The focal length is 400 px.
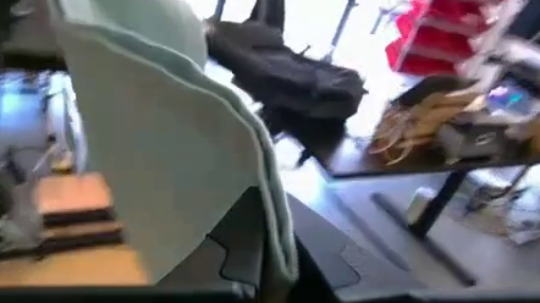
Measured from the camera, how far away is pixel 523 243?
291.1 centimetres

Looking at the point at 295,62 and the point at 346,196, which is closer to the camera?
the point at 295,62

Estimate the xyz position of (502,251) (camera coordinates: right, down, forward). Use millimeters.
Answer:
(1508, 647, 2739)

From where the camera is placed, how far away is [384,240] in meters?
2.383

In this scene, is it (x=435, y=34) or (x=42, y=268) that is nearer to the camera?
(x=42, y=268)

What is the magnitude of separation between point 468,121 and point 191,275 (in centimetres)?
156.4

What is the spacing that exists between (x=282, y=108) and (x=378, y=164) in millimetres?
338

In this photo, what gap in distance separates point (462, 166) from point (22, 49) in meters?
1.392

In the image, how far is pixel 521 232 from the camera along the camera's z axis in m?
2.989

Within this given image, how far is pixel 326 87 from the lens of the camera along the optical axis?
47.89 inches

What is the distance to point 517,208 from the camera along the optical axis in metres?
3.255

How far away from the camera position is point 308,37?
10.429 ft

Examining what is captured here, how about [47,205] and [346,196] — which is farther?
[346,196]

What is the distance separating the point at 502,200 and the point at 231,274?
145.71 inches

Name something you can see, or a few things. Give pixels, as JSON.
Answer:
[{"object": "cloth", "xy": [172, 137]}]

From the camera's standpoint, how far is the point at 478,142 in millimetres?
1554

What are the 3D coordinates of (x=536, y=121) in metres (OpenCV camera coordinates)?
(1.164, -0.134, 1.837)

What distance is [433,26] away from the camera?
232.8 centimetres
